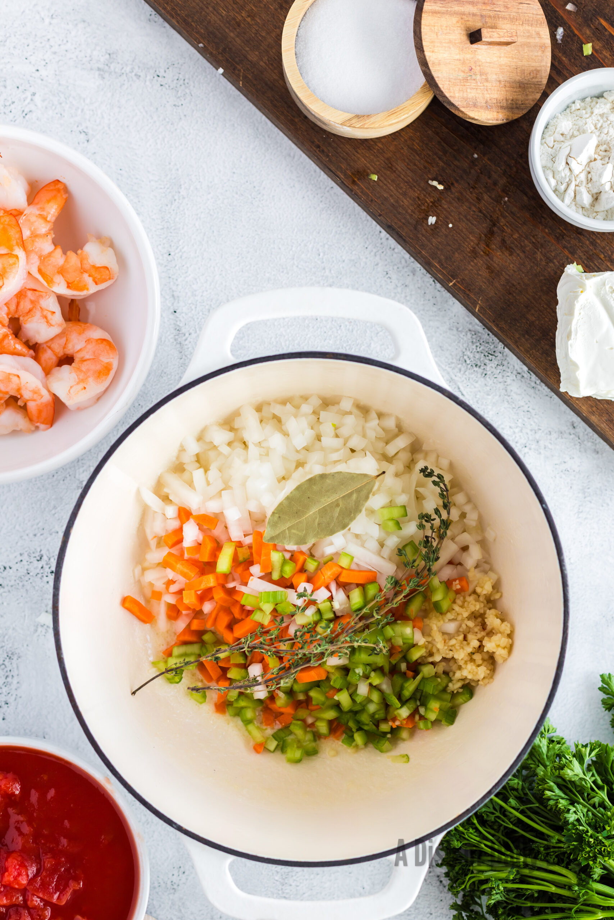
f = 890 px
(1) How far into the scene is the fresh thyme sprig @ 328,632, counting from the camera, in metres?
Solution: 0.445 m
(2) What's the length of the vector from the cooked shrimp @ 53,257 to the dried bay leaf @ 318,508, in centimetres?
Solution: 19.8 cm
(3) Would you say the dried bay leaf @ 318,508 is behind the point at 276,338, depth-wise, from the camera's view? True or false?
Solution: False
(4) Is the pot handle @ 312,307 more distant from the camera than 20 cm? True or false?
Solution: True
